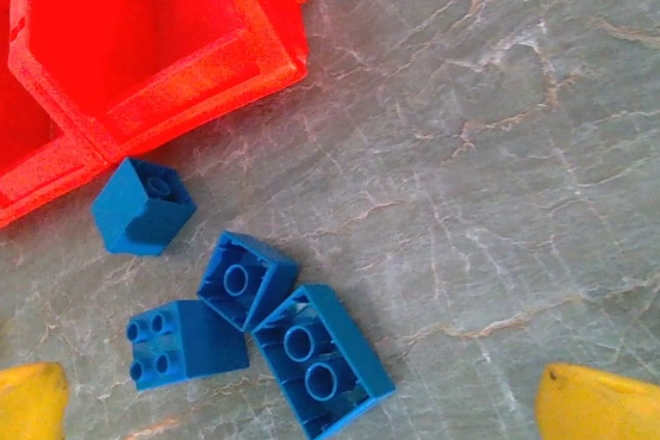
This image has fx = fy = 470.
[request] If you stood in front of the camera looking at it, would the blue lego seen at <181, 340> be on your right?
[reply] yes
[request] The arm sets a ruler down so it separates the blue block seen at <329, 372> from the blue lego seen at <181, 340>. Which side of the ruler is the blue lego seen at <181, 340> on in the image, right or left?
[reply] left
